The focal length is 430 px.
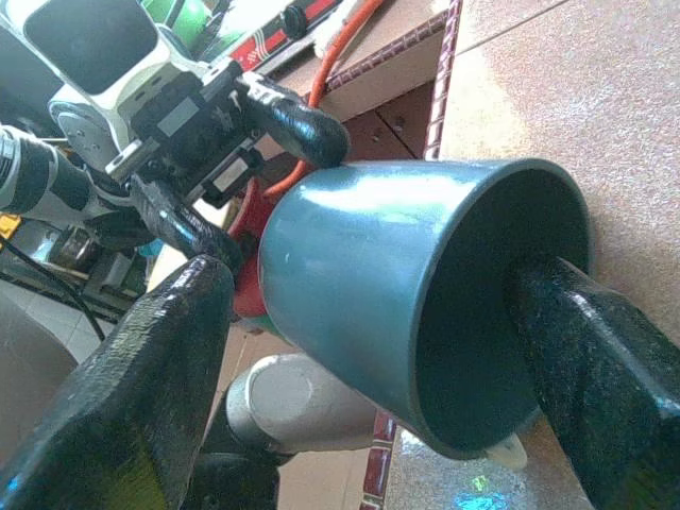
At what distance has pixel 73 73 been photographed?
0.179 m

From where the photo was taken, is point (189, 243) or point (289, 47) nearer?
point (189, 243)

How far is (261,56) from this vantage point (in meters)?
0.716

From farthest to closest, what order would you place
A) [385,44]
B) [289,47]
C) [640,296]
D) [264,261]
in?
[289,47] → [385,44] → [264,261] → [640,296]

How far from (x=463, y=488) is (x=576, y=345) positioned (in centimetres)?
7.8

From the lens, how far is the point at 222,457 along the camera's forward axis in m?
0.367

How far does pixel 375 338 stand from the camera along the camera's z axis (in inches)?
3.71

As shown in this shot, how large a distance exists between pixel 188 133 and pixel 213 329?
143 mm

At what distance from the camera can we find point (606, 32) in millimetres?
181

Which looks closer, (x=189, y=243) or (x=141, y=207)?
(x=189, y=243)

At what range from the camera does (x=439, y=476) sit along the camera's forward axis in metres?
0.133

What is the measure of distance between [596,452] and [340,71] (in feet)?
1.964

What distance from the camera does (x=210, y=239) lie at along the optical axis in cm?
15.3

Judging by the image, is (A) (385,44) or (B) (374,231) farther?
(A) (385,44)

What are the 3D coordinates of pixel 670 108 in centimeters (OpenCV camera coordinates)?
(11.2, -4.8, 14.4)

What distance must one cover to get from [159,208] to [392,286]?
0.377 ft

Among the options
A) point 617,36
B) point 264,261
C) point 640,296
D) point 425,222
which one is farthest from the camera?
point 617,36

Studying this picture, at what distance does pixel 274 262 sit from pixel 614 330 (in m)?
0.096

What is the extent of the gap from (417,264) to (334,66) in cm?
59.1

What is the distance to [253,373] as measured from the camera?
1.323ft

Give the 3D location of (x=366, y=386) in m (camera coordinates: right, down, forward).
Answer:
(0.006, 0.034, 0.104)

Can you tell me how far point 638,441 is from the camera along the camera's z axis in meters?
0.058

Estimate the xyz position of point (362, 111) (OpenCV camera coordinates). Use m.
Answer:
(0.033, -0.210, 0.649)
